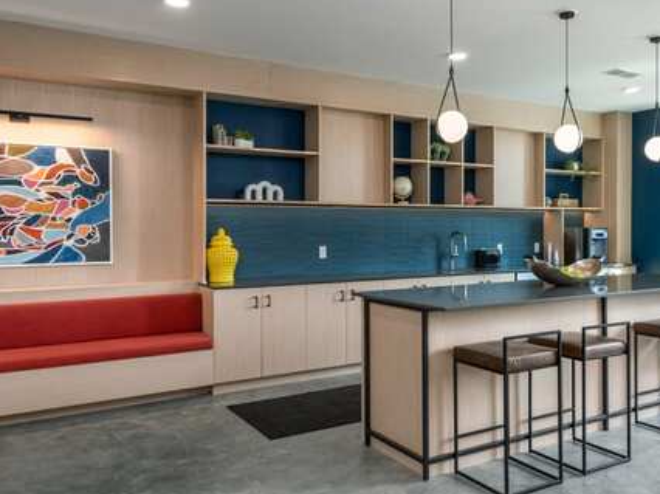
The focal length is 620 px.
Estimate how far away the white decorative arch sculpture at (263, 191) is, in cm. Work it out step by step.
Edges: (242, 190), (284, 192)
Real span ~ 36.2 cm
Apparent span = sqrt((284 - 242)**2 + (192 - 190)**2) = 42 px
Depth = focal length * real span / apparent span = 620 * 36.2 / 42 = 534.4 cm
